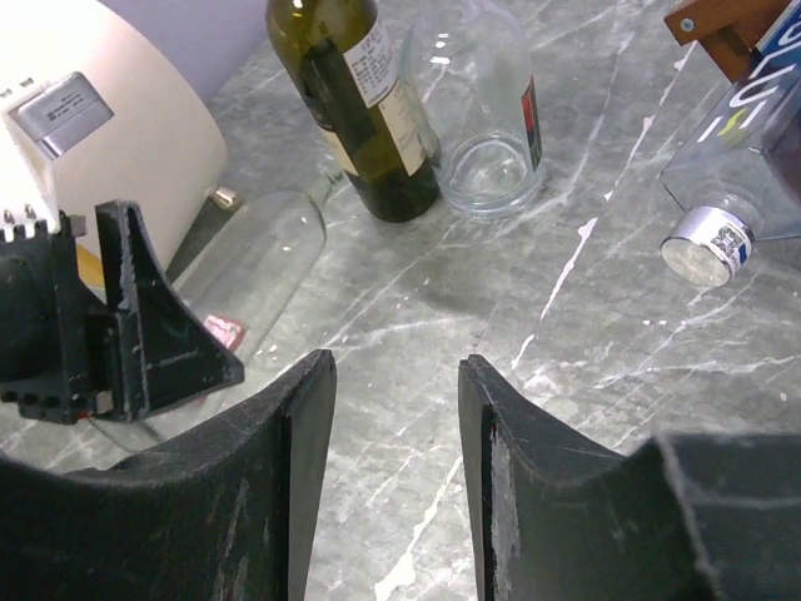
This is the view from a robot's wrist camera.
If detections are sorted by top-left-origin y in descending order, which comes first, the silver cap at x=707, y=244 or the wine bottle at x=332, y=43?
the silver cap

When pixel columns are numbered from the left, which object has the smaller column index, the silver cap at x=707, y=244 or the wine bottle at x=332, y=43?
the wine bottle

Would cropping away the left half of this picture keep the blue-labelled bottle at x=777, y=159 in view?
yes

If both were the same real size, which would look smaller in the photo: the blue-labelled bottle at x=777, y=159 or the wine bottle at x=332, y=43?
the wine bottle

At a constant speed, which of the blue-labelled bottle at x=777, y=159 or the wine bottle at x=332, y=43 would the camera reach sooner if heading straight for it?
the blue-labelled bottle

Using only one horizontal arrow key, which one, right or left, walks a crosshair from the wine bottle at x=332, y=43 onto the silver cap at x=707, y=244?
right

